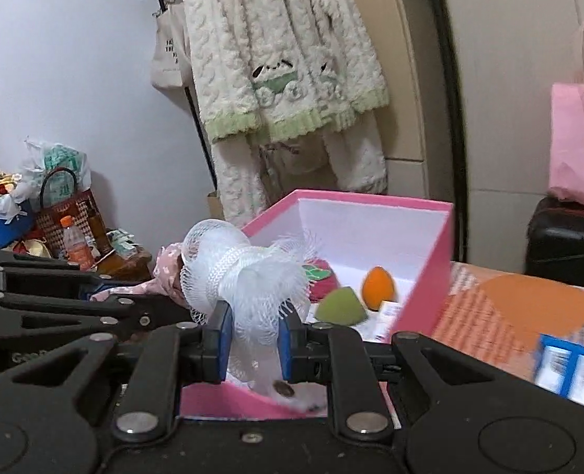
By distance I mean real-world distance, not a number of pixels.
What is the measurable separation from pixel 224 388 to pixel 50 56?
1.298 meters

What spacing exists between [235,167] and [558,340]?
812 millimetres

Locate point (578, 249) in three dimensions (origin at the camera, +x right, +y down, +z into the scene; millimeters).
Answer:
(646, 33, 700)

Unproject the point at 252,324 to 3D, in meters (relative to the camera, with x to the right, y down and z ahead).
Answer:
(-0.013, 0.030, 0.130)

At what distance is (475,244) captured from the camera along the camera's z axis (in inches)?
43.21

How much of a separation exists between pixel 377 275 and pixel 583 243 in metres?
0.622

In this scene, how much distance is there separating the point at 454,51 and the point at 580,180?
1.492 feet

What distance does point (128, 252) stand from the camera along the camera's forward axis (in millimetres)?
1032

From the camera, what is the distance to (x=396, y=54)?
3.529 ft

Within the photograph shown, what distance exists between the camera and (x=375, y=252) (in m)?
0.478

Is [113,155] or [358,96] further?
[113,155]

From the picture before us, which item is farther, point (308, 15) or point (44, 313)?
point (308, 15)

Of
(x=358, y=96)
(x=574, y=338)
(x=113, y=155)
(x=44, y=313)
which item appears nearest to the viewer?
(x=44, y=313)

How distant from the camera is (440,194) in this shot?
129.9cm

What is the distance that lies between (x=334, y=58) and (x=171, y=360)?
3.536 ft

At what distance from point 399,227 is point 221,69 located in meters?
0.580

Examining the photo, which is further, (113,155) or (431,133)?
(113,155)

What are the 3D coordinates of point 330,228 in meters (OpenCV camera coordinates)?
(0.050, -0.011, 0.500)

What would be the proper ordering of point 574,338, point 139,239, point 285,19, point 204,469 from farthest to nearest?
point 139,239 → point 285,19 → point 574,338 → point 204,469

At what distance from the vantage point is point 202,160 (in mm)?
1547

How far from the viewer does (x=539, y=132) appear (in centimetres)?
83.4

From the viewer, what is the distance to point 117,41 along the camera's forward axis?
1.175 meters

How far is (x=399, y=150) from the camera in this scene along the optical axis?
4.074 feet
